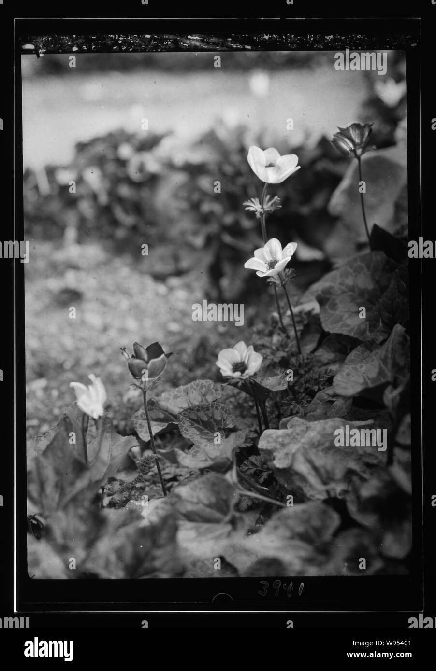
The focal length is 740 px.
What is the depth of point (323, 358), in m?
0.730
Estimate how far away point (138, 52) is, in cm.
73.4
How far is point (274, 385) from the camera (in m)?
0.702
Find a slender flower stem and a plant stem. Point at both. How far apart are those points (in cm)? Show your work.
Slender flower stem: at (265, 242), depth ≈ 72.7 cm
Plant stem: at (153, 440), depth ≈ 71.6 cm
Difference across the image ≈ 22.1 cm
Depth difference = 72.7 - 71.6 = 1.1 cm
Distance = sqrt(difference across the image^2 + depth difference^2) = sqrt(22.1^2 + 1.1^2) = 22.1 cm
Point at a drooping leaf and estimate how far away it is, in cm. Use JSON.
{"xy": [318, 457], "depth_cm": 68.0}
